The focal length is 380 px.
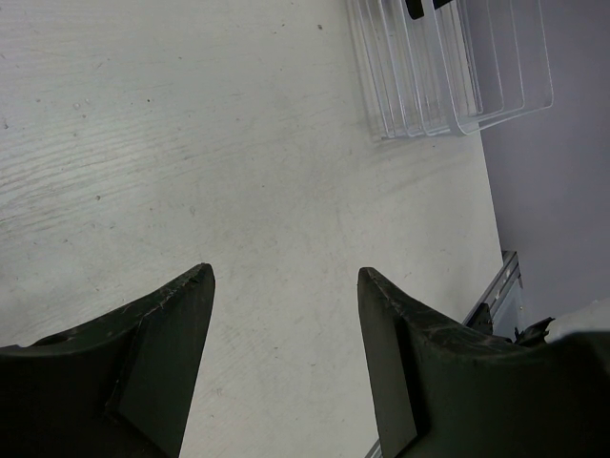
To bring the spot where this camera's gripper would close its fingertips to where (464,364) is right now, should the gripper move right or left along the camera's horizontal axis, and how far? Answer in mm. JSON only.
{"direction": "right", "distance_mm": 29}

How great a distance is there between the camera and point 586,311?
1.628 ft

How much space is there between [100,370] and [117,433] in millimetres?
17

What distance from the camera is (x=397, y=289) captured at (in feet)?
0.371

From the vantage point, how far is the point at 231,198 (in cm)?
32.2

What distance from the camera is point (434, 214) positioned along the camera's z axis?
57.0cm

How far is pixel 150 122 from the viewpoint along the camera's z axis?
0.901ft

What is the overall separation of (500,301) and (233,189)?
0.658 m

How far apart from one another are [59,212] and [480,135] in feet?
2.371

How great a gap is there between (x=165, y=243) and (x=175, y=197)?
0.036 metres

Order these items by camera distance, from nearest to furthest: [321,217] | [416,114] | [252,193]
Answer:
[252,193]
[321,217]
[416,114]

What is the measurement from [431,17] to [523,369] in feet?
1.341

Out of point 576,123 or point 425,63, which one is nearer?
point 425,63

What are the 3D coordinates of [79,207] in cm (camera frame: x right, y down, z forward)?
(-14.2, -1.6, 24.2)

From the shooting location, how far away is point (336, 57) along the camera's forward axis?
1.374 ft

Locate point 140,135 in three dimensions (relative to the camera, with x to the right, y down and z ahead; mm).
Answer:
(-114, -70, 269)

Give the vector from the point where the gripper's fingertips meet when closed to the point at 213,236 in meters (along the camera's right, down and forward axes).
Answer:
(-0.065, -0.014, 0.160)

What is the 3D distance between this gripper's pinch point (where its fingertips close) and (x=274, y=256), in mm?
205

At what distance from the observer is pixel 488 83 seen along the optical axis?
0.698 metres

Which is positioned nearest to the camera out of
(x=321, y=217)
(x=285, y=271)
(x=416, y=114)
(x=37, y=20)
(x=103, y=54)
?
(x=37, y=20)

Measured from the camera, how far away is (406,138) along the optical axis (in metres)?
0.516

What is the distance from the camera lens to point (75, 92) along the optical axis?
24.1 centimetres

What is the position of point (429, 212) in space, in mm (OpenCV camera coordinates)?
(197, -30, 558)

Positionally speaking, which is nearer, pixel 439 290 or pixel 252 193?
pixel 252 193

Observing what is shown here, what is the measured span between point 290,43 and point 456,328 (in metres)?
0.358

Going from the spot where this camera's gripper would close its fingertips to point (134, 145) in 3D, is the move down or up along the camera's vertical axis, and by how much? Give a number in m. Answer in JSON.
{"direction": "up", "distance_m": 0.079}

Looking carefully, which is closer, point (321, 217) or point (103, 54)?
point (103, 54)
